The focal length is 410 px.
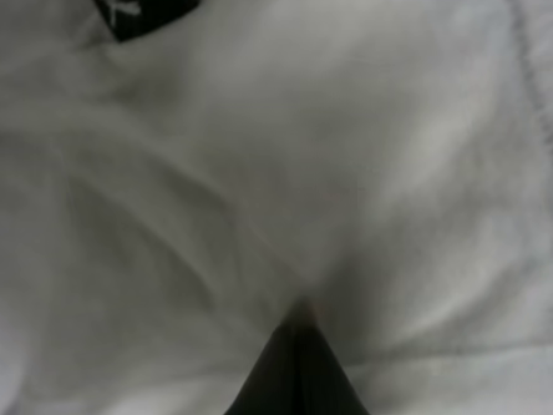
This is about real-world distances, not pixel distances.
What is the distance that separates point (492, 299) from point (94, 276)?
0.307 feet

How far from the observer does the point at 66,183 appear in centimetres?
9.9

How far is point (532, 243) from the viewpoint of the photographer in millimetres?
78

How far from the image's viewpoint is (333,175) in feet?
0.275

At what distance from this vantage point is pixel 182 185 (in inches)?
3.63

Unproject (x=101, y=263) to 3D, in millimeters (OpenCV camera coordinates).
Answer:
(-43, 14, 102)

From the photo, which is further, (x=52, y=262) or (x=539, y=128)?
(x=52, y=262)

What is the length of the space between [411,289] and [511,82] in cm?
4.5

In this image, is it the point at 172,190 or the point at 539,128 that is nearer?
the point at 539,128

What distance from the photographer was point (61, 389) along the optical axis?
0.117 meters

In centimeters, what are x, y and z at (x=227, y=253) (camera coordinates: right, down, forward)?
(-1.1, 1.1, 9.4)

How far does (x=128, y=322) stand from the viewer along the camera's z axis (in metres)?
0.105

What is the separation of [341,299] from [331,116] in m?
0.040

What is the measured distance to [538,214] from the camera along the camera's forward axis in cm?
7.7

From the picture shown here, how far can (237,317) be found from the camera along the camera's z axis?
98 mm

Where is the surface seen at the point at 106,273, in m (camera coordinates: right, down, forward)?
(-0.042, 0.016, 0.103)

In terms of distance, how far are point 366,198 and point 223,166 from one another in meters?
0.032

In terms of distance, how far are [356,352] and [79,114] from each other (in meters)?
0.084

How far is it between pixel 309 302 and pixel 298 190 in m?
0.026

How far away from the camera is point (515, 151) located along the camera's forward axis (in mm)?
75
